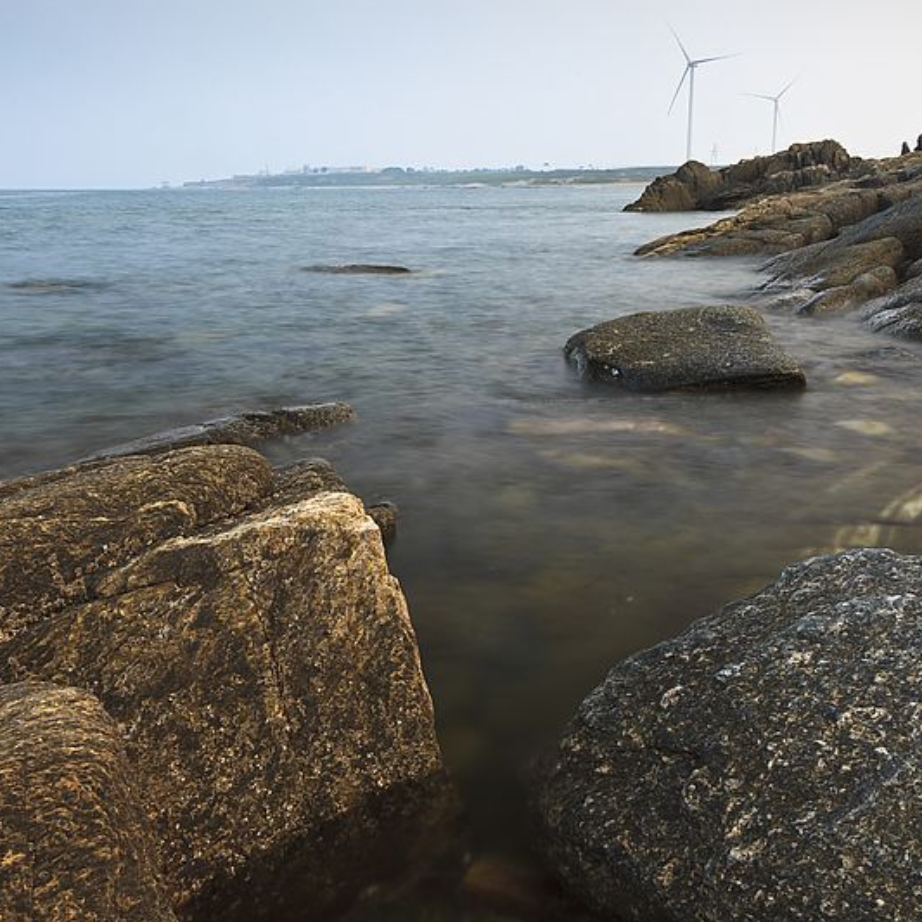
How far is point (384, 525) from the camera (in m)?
6.309
